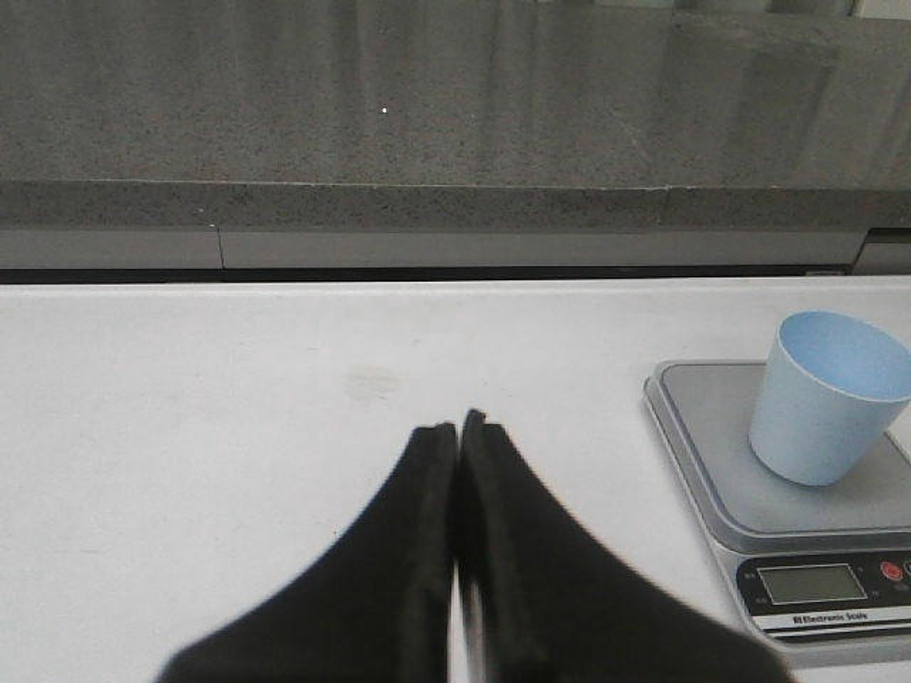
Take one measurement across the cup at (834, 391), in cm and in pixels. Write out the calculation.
True span: about 9.9 cm
Edges: (804, 483), (858, 321)
Apparent span = sqrt((858 - 804)^2 + (483 - 321)^2) = 171 px
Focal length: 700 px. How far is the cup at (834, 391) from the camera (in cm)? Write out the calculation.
Depth = focal length * true span / apparent span = 700 * 9.9 / 171 = 40.5 cm
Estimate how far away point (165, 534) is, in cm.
39.8
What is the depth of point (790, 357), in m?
0.38
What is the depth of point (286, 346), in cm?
53.4
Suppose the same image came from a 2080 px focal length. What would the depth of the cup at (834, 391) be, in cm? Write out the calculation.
Depth = focal length * true span / apparent span = 2080 * 9.9 / 171 = 120.4 cm
